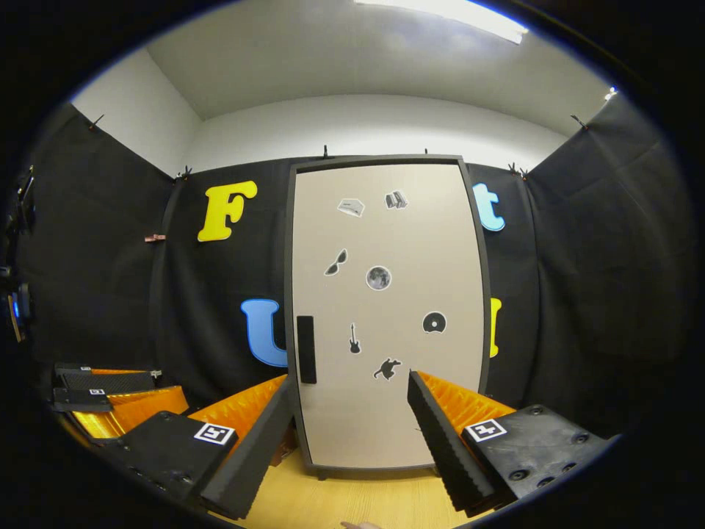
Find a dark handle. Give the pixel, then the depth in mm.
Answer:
(305, 350), 392 mm

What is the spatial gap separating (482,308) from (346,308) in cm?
25.0

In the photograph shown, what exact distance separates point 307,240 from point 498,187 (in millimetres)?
1067

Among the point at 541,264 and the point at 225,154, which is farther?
the point at 225,154

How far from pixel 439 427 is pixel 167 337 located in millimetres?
1296

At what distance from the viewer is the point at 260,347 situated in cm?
81.0

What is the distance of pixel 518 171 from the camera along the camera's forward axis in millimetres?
970

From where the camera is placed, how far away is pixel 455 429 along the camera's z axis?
0.223ft

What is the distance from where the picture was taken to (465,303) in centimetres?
38.3

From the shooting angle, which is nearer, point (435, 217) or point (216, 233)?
point (435, 217)

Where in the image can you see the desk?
[346,499]

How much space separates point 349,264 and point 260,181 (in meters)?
0.859

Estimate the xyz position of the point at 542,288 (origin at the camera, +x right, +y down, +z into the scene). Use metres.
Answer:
(0.798, 0.106, 0.745)

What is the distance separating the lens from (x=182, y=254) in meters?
0.940

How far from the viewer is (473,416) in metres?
0.074

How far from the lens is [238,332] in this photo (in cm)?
84.2

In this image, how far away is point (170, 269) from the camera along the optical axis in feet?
3.076

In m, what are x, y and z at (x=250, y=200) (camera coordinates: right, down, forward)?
(-0.468, -0.336, 0.978)

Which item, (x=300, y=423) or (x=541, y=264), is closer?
(x=300, y=423)
